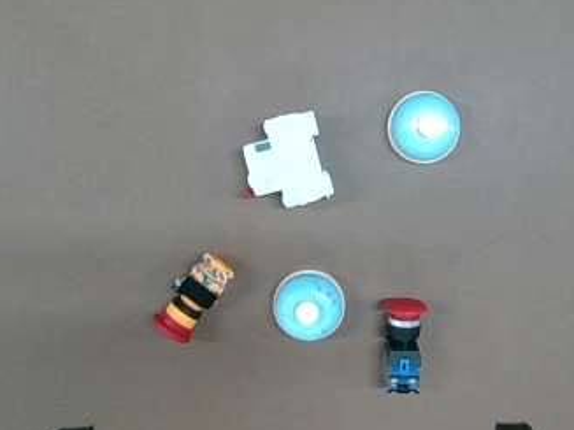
Report the depth value at the spot at pixel <525, 136>. Roughly is fine.
60 centimetres
How far is the spot at pixel <339, 365> located from the spot at pixel <72, 2>? Roughly is fine.
41 centimetres
What distance is the spot at pixel <339, 365> from the camera at? Roughly is fine.
62 centimetres
Could you check if the spot at pixel <397, 399> is closer to the camera than 88 centimetres?
yes
